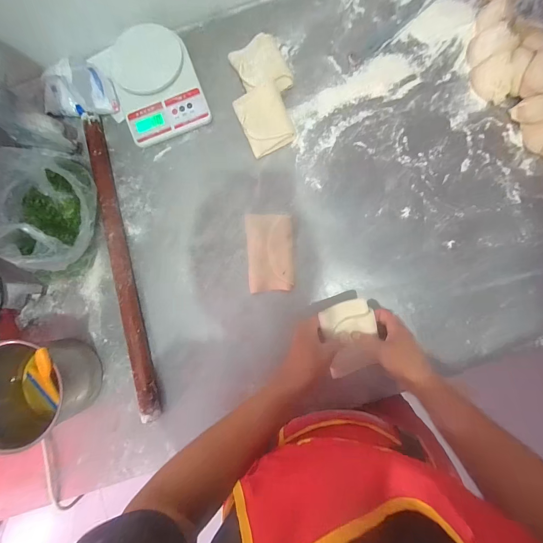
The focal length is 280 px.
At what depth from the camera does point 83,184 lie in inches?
19.66

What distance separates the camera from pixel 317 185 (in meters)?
0.53

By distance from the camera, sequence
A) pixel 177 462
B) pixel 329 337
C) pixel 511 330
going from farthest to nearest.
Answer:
pixel 511 330 > pixel 329 337 > pixel 177 462

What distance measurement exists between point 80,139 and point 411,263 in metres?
0.67

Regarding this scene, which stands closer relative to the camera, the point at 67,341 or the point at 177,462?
the point at 177,462

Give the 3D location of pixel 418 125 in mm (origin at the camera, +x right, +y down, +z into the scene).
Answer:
(272, -271, 528)

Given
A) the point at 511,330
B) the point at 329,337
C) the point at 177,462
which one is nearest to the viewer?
the point at 177,462

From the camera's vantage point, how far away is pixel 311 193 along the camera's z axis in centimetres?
52.6

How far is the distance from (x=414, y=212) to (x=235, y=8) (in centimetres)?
54.3

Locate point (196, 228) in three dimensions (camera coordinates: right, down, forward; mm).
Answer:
(-139, -80, 528)

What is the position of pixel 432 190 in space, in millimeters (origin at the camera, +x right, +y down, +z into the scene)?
(290, -146, 515)

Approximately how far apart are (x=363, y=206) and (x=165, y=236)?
369 millimetres

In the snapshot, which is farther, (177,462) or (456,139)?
(456,139)

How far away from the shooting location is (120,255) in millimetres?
506

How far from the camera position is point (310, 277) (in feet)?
1.69

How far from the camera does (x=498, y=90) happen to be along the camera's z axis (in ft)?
1.67

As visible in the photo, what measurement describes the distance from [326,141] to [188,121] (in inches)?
10.33

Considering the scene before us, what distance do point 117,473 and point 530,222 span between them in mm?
849

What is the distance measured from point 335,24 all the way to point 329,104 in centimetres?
16.5

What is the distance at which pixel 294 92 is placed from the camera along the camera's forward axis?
0.54m

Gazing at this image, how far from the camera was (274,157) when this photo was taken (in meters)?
0.53

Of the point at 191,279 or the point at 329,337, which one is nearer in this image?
the point at 329,337

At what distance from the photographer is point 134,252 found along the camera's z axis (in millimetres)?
529
